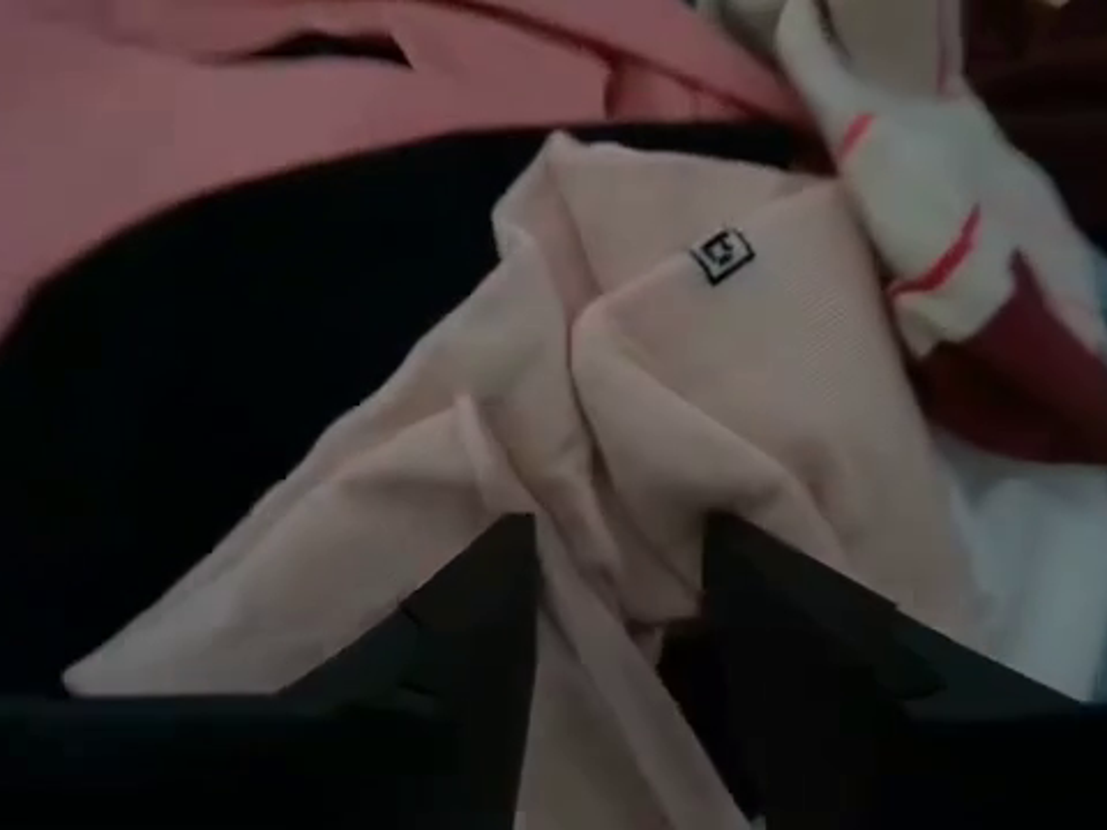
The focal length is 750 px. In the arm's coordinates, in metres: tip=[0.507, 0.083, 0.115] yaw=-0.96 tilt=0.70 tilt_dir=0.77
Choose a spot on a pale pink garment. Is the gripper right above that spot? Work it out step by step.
Pale pink garment: at (683, 395)
Where the gripper would land: (621, 546)
Offset right in the picture ≈ 0.009 m
Offset up in the picture ≈ 0.016 m
Picture right, in the arm's axes = (cos(yaw), sin(yaw)) = (cos(-0.96), sin(-0.96)) = (0.574, -0.819)
Picture up, in the arm's axes = (-sin(yaw), cos(yaw)) = (0.819, 0.574)
Move = offset right × picture right + offset up × picture up = 0.009 × (0.574, -0.819) + 0.016 × (0.819, 0.574) = (0.018, 0.002) m
Target = tip + move = (0.507, 0.083) + (0.018, 0.002) = (0.525, 0.085) m
Distance to move = √(0.018² + 0.002²) = 0.018 m
Lined up (within 0.02 m)? 0.018 < 0.02, so yes
